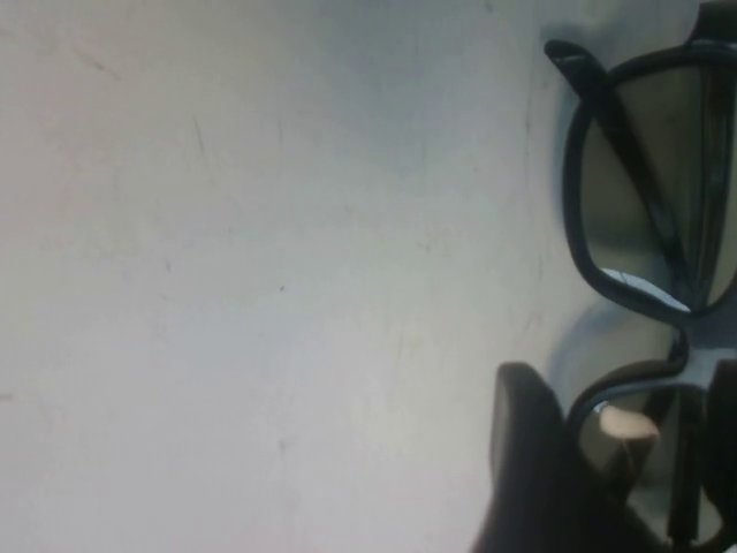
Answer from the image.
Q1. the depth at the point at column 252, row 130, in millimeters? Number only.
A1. 165

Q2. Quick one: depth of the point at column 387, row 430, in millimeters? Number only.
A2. 194

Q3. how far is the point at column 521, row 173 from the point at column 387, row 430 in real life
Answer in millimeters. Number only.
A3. 79

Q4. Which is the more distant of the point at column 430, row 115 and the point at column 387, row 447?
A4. point at column 387, row 447

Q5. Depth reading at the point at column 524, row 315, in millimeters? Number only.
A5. 184

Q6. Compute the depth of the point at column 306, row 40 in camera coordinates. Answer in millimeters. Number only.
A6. 159

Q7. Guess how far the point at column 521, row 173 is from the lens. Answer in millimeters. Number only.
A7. 172

